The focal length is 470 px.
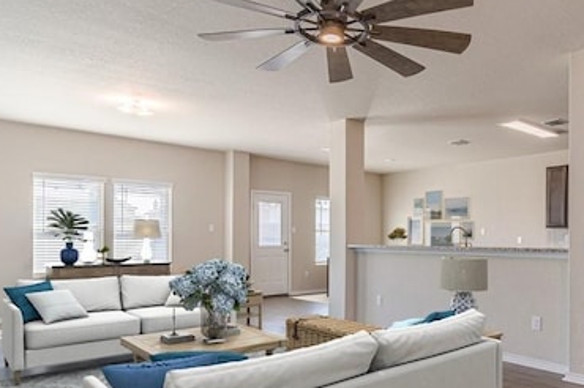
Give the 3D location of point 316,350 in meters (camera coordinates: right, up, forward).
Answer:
(0.10, -0.65, 1.87)

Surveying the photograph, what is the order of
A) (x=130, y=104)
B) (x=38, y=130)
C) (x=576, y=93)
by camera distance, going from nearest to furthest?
1. (x=576, y=93)
2. (x=130, y=104)
3. (x=38, y=130)

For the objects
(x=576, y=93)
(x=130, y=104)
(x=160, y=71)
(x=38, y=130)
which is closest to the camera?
(x=576, y=93)

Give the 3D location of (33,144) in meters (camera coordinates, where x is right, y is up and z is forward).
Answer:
(-3.51, 0.64, 7.14)

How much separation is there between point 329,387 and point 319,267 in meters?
8.14

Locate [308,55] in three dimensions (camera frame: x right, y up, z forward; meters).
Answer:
(0.17, 1.14, 4.07)

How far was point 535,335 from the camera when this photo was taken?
404 centimetres

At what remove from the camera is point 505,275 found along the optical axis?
4.35m

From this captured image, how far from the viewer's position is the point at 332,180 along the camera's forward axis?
6279 millimetres

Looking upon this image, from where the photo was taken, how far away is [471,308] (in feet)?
10.4

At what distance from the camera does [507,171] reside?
8.38 metres

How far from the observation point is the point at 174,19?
3.56 meters

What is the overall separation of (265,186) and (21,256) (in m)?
4.08

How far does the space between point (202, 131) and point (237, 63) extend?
2.92 m

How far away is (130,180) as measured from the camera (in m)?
7.82

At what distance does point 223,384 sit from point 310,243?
823cm

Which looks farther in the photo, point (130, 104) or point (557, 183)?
point (557, 183)

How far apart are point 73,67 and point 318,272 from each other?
643cm

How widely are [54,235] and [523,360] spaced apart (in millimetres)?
6372

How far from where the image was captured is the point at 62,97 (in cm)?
567

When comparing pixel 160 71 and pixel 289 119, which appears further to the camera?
pixel 289 119

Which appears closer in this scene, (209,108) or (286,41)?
(286,41)

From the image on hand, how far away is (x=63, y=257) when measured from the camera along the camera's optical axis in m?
6.48
